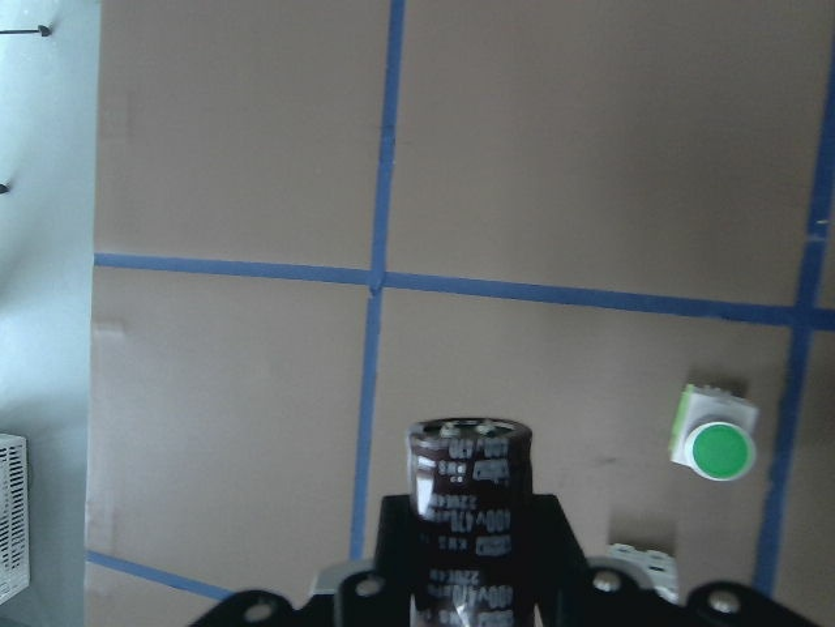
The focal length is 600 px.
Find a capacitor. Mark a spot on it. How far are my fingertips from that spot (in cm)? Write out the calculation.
Where the fingertips would meet: pixel (467, 532), depth ≈ 16.0 cm
Capacitor: pixel (471, 495), depth ≈ 12.6 cm
Ahead = object depth − fingertip depth = 12.6 − 16.0 = -3.4 cm
Right of the fingertips ≈ -0.2 cm
Down from the fingertips ≈ -2.0 cm
Total distance = √(ahead² + right² + down²) = √((-3.4)² + (-0.2)² + (-2.0)²) = 3.9 cm
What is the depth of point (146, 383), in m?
0.451
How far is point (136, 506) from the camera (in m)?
0.461
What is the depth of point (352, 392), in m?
0.391
